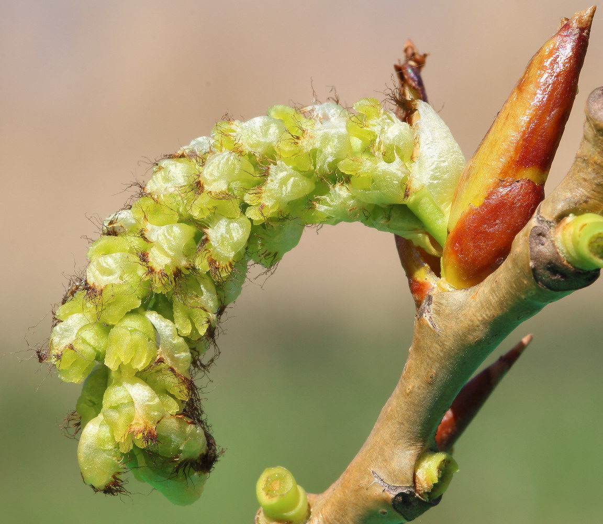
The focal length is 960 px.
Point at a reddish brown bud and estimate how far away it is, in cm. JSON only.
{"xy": [515, 157], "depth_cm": 5.9}
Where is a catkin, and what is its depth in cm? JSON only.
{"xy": [210, 259], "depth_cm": 6.8}
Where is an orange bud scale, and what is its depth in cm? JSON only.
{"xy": [491, 229], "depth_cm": 6.0}
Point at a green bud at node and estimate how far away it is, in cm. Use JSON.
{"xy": [433, 473], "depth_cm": 6.5}
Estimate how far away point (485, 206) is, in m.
0.060
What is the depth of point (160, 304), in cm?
7.0
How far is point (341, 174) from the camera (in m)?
0.066
